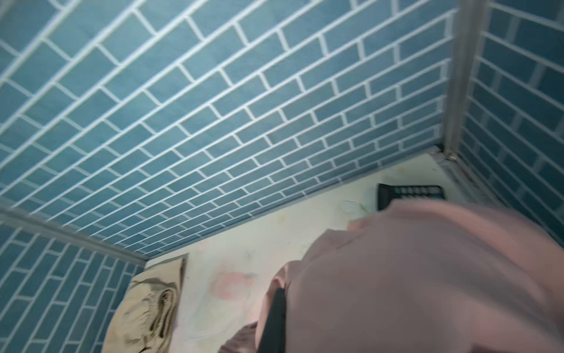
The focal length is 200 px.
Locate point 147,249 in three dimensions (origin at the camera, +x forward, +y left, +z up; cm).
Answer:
(83.7, 59.0, -26.1)

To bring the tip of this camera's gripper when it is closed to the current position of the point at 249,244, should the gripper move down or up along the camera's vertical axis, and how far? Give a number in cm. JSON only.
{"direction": "down", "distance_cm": 14.0}

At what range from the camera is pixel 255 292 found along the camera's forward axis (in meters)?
0.558

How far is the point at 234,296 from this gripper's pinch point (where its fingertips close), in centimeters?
57.0

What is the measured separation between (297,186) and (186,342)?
21.07 inches

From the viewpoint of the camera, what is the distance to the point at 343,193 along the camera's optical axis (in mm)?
599

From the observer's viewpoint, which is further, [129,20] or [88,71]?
[88,71]

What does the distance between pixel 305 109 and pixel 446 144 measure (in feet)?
1.322

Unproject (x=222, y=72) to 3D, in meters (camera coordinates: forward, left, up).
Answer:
(0.377, 0.121, 0.197)

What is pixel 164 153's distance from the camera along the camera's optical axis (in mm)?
503

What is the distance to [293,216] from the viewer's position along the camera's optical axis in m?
0.635

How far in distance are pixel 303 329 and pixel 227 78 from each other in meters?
0.414

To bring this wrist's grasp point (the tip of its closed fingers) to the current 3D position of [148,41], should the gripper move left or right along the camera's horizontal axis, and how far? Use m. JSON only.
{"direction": "left", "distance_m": 0.229}

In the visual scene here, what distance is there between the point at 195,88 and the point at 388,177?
1.718 ft

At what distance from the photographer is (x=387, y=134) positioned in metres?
0.512

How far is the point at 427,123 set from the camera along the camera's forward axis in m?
0.498

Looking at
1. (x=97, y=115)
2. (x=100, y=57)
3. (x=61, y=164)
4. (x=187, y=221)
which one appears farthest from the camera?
(x=187, y=221)

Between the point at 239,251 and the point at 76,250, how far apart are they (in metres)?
0.584

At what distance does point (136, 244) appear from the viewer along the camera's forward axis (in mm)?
798

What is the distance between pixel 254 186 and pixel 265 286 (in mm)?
273

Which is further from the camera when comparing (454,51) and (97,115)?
(97,115)

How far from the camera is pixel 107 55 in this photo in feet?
1.109

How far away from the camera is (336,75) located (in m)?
0.398

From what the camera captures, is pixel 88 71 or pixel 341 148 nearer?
pixel 88 71

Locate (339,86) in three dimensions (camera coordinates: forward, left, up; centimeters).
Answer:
(41.6, -11.2, 18.9)

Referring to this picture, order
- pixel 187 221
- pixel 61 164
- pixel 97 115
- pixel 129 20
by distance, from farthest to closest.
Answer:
pixel 187 221 > pixel 61 164 > pixel 97 115 > pixel 129 20

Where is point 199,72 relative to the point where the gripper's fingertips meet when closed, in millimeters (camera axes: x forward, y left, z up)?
(278, 163, 245)
